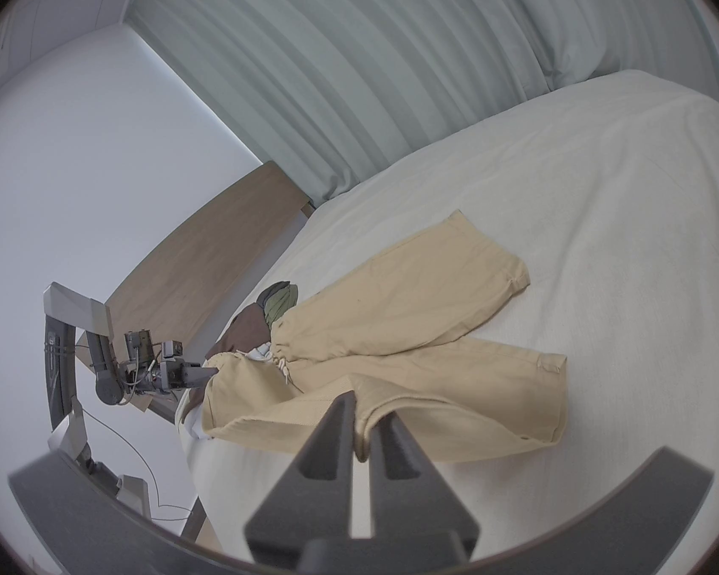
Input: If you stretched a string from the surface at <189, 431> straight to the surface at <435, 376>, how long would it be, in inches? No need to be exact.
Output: 24 in
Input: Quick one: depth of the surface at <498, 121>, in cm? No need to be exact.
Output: 62 cm
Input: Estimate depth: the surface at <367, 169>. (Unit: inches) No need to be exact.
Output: 47 in
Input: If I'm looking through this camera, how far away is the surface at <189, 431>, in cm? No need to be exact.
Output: 42 cm
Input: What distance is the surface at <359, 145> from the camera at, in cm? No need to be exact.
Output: 109 cm
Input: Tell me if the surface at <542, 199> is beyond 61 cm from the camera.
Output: No
